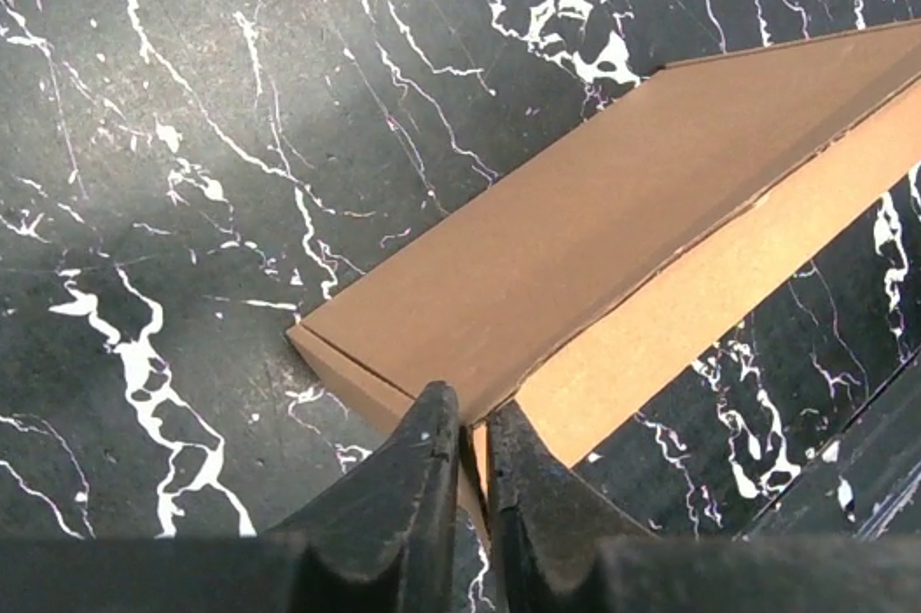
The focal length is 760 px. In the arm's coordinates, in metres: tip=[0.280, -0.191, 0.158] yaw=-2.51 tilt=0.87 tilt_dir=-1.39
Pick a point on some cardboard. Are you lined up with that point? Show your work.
Cardboard: at (554, 303)
Spot straight below the gripper: (310, 317)
Error right in the image ≈ 0.034 m
Error up in the image ≈ 0.013 m
Image right, in the arm's axes = (cos(yaw), sin(yaw)) = (cos(-2.51), sin(-2.51)) = (-0.807, -0.590)
Image up, in the arm's axes = (-sin(yaw), cos(yaw)) = (0.590, -0.807)
Move = error right × image right + error up × image up = 0.034 × (-0.807, -0.590) + 0.013 × (0.590, -0.807) = (-0.020, -0.031) m
Goal = tip + move = (0.280, -0.191) + (-0.020, -0.031) = (0.260, -0.222) m
Distance to move = √((-0.020)² + (-0.031)²) = 0.037 m
Lined up (within 0.02 m)? 0.037 ≥ 0.02, so no
